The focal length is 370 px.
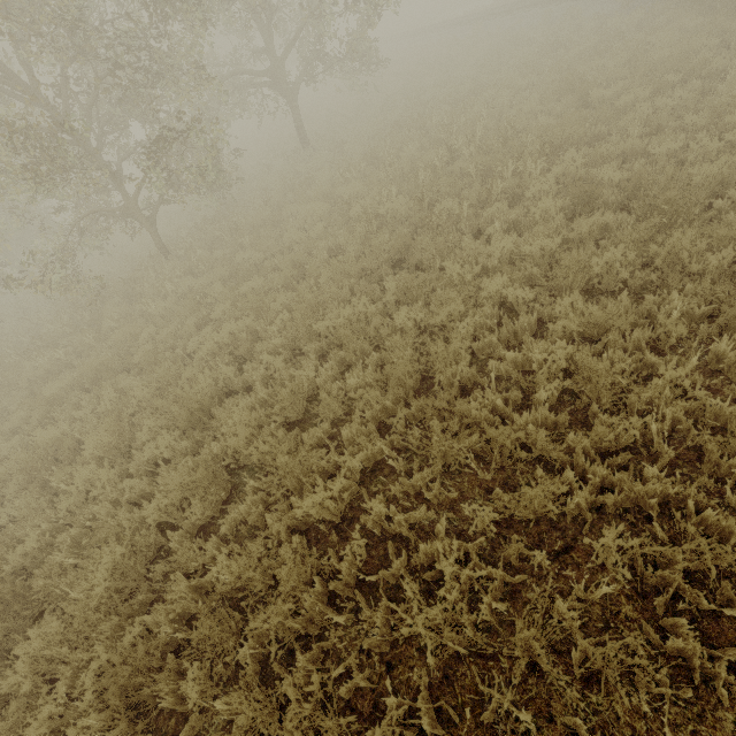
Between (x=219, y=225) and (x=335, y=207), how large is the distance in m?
4.60

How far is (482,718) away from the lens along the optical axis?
259 cm

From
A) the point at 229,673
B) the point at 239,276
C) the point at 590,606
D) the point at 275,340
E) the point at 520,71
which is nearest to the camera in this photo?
the point at 590,606

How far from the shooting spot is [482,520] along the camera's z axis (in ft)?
11.8

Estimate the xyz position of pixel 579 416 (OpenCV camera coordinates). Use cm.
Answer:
(235, 54, 410)

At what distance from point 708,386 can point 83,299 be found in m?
16.6

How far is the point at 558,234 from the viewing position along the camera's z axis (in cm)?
632

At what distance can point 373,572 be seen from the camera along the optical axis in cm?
375

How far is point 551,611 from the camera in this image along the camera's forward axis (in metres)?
3.04

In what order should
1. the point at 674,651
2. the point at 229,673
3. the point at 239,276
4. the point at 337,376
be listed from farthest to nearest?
the point at 239,276
the point at 337,376
the point at 229,673
the point at 674,651

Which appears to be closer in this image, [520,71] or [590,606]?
[590,606]

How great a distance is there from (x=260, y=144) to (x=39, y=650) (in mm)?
25236

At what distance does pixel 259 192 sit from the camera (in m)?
14.8

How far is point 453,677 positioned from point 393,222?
303 inches

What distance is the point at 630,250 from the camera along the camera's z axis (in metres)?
5.11

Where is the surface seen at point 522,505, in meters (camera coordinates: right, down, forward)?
(1.43, 1.27, 3.39)

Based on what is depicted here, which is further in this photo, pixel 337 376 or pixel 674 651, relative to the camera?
pixel 337 376

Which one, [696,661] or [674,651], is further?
[674,651]

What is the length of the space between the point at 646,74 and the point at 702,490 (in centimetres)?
1146

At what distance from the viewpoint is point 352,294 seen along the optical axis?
745 centimetres

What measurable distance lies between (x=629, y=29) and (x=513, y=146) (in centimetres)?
911

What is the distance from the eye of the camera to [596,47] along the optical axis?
1285cm
